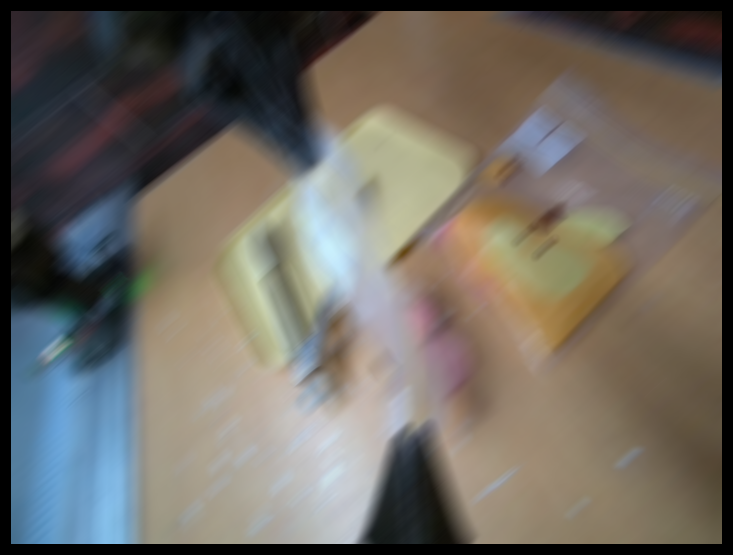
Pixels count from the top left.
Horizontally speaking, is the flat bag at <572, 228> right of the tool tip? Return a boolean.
True
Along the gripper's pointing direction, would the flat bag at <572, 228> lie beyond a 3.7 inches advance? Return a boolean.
True
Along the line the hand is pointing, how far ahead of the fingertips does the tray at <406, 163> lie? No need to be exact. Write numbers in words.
Thirteen inches
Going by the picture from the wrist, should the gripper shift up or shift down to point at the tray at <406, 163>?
Up
